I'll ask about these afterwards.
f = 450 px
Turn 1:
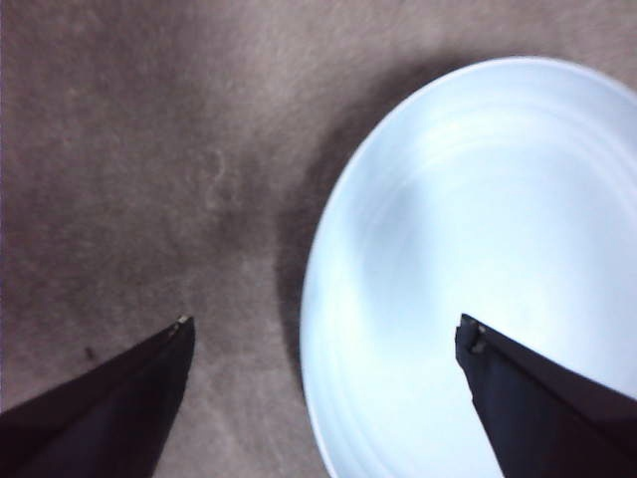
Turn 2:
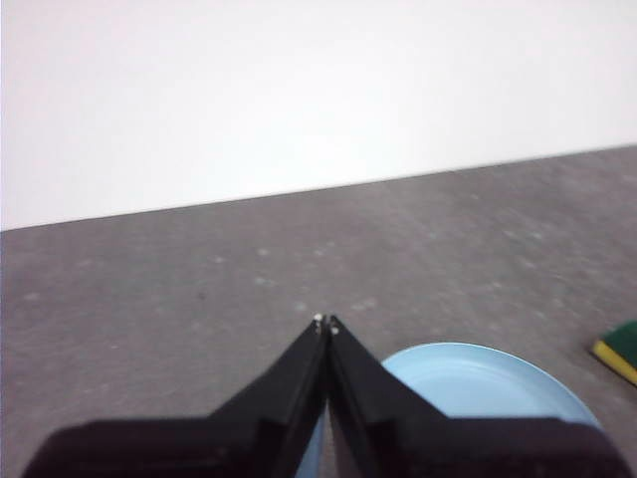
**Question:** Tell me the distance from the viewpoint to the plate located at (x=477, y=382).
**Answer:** 43.7 centimeters

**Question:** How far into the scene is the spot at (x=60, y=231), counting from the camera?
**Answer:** 73.4 centimeters

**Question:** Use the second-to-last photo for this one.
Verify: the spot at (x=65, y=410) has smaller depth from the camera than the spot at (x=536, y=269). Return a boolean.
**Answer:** True

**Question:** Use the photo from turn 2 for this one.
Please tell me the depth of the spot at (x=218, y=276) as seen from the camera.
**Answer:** 61.4 centimeters

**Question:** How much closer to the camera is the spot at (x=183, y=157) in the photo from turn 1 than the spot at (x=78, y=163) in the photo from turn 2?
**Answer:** 55.7 centimeters

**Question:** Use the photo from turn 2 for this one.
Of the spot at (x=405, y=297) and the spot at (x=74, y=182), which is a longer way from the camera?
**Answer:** The spot at (x=74, y=182)

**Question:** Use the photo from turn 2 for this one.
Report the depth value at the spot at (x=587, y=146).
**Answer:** 98.7 centimeters

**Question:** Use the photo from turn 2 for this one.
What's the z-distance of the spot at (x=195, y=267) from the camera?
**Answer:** 63.4 centimeters

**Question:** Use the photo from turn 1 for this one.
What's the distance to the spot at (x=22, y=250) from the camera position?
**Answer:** 14.7 centimeters

